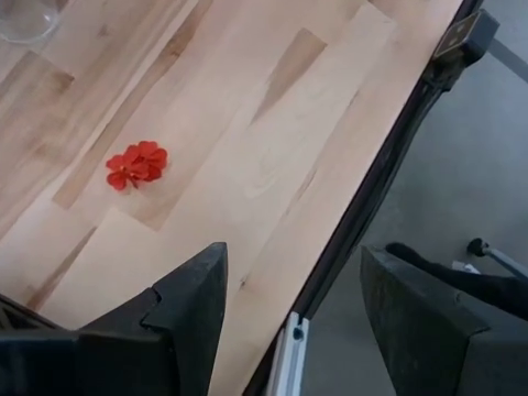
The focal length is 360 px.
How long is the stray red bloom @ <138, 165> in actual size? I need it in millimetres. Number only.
55
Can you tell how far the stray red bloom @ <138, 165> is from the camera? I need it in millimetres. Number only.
304
